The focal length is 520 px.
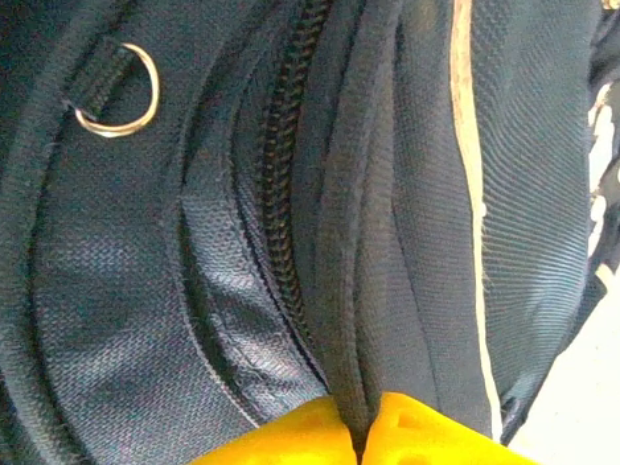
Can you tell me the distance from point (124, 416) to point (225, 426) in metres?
0.020

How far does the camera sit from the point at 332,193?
0.274 feet

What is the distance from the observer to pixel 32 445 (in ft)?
0.350

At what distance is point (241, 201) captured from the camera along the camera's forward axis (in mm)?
95

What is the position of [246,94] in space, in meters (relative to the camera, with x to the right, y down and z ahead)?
(-0.011, -0.025, 0.094)

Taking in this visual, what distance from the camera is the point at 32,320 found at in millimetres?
100

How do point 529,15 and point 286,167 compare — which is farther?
point 529,15

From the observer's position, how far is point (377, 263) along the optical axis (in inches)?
3.39

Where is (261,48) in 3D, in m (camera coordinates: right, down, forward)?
(-0.009, -0.033, 0.094)

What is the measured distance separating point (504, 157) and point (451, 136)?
3.6 cm

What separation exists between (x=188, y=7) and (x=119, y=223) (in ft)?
0.138

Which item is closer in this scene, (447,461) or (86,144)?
(447,461)

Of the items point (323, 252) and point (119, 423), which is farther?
point (119, 423)

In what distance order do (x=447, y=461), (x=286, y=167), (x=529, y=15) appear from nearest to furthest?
(x=447, y=461) < (x=286, y=167) < (x=529, y=15)

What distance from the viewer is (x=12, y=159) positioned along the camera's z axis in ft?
0.314

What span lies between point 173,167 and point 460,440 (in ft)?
0.223

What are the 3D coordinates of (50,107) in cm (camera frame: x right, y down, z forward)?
(-4.6, -2.2, 9.5)

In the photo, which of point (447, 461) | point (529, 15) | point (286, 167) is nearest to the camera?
point (447, 461)

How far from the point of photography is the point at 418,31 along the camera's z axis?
10.1 centimetres

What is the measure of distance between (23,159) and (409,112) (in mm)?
74

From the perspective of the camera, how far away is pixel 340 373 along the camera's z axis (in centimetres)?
8.2

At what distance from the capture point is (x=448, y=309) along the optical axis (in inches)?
5.78

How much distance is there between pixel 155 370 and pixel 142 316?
1.2 centimetres
